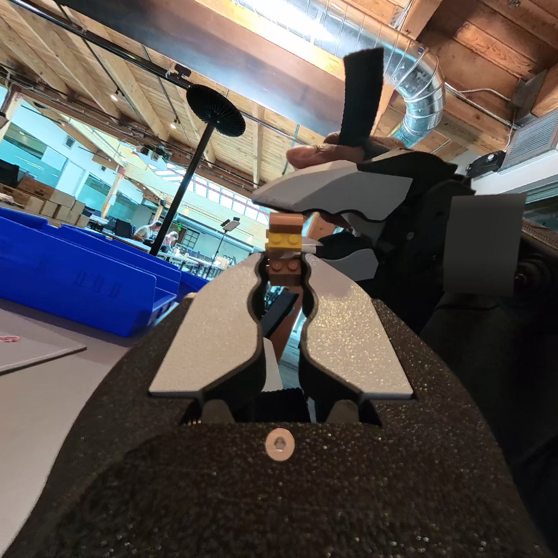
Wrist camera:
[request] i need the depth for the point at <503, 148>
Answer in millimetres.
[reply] 2077 mm
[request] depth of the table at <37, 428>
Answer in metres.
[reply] 0.179 m
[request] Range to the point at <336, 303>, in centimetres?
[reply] 9.1 cm
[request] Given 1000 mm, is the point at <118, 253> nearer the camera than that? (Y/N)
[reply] Y
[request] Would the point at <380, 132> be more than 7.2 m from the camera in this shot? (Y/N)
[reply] N
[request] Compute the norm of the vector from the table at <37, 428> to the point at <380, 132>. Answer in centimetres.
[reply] 387.4 cm
